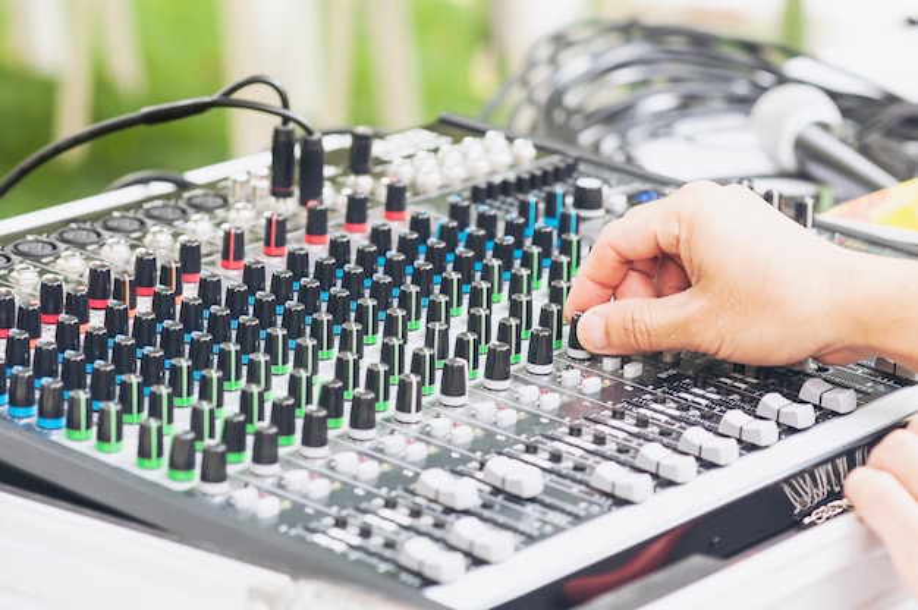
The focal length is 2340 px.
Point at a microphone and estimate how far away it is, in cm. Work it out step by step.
Pixel: (811, 135)
Edges: (757, 100), (886, 186)
Size in the image = sqrt((886 - 757)**2 + (186 - 100)**2) = 155 px
Actual size ~ 11.0 cm
Distance = focal length * actual size / size in the image = 2340 * 11.0 / 155 = 166.1 cm
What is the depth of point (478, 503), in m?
1.080
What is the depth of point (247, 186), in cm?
139.9
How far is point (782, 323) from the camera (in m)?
1.225
